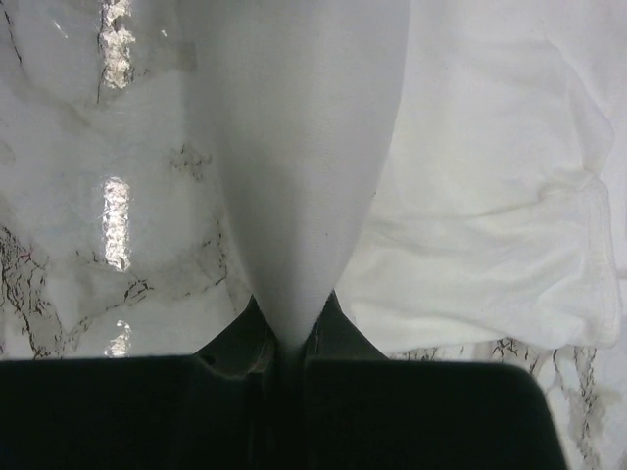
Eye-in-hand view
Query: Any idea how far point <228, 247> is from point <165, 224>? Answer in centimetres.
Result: They're about 2.8 centimetres apart.
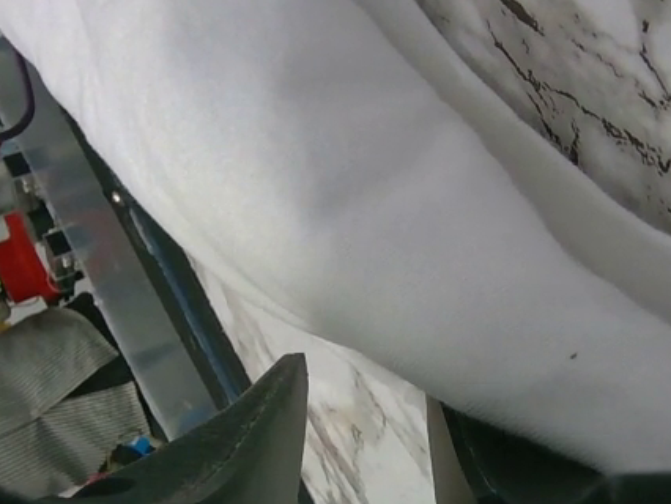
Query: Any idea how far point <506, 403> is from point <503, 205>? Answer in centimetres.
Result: They're about 3.0 centimetres apart.
